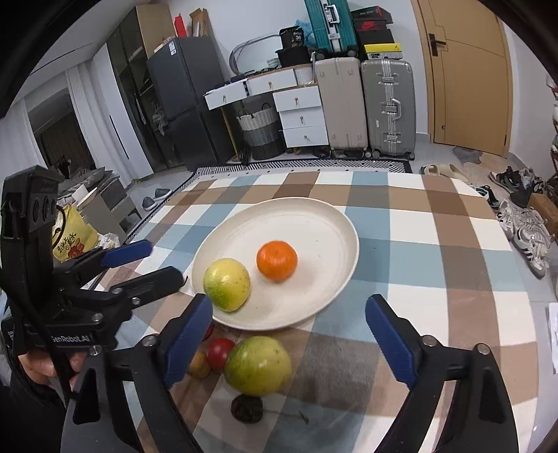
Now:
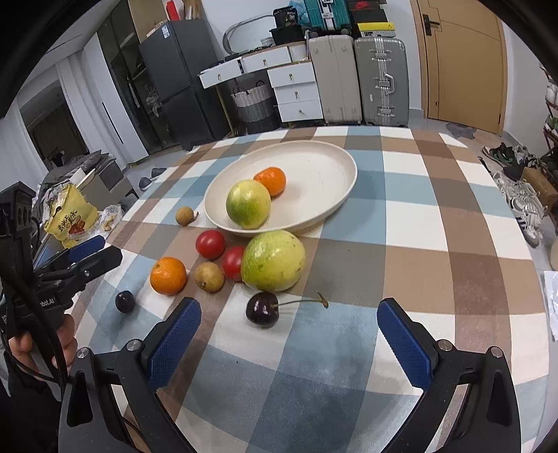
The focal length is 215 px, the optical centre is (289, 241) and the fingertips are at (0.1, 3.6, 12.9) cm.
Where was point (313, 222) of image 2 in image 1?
[304, 317]
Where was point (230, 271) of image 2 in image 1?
[215, 363]
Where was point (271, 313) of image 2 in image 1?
[255, 416]
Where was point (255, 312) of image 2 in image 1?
[239, 414]
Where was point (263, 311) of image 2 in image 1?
[248, 413]
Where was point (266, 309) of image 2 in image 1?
[250, 411]
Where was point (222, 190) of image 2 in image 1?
[210, 255]
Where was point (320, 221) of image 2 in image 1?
[312, 314]
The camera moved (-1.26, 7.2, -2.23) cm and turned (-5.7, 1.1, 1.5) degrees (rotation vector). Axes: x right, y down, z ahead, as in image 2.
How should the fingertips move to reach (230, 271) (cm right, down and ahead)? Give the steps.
In image 1: (215, 363)
Lens distortion: too large to triangulate
Estimated depth: about 20.1 cm
Right of the camera: about -5.8 cm
Down from the camera: about 3.0 cm
From the fingertips = (right, down, depth) - fingertips = (-5.8, 3.0, 20.1) - (0.1, 3.6, 12.9) = (-5.9, -0.6, 7.2) cm
Between the fingers? no
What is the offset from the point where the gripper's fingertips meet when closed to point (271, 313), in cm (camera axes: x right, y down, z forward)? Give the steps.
In image 1: (255, 416)
Lens distortion: too large to triangulate
Estimated depth: about 16.7 cm
Right of the camera: about -1.5 cm
Down from the camera: about 5.9 cm
From the fingertips = (right, down, depth) - fingertips = (-1.5, 5.9, 16.7) - (0.1, 3.6, 12.9) = (-1.6, 2.3, 3.8) cm
Between the fingers? no
